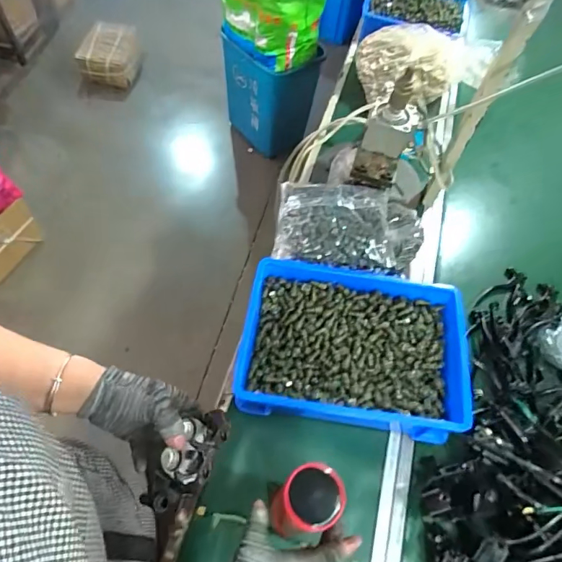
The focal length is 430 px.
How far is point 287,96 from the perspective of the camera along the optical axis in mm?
1731

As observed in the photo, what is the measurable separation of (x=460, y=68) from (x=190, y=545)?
1.179 metres

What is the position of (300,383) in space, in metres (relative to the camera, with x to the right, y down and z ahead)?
(0.031, 0.168, 0.693)

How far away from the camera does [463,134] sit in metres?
0.796

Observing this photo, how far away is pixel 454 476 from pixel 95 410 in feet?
1.685

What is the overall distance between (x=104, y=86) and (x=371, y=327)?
2.115m

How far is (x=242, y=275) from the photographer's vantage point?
1.756 m

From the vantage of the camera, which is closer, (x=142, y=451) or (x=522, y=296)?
(x=142, y=451)

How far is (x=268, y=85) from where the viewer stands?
5.639 ft

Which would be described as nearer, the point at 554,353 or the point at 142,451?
the point at 142,451

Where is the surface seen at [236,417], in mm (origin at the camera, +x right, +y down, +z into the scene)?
(-74, 229, 706)

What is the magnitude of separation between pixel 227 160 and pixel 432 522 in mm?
1825

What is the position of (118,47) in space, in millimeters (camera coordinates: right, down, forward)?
(-816, -1167, 2131)

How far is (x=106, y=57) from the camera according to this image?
2.129 m

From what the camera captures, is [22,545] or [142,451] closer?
[22,545]

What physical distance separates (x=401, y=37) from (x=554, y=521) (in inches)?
41.82

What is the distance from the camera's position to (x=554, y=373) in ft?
2.547

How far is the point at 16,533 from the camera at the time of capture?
222 mm

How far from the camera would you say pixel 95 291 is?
65.76 inches

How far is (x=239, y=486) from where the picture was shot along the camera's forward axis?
2.084 feet

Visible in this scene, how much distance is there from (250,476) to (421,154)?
677mm

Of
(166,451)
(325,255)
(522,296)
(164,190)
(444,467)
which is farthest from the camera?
(164,190)

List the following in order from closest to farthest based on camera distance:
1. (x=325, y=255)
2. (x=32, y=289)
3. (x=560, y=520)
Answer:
(x=560, y=520), (x=325, y=255), (x=32, y=289)
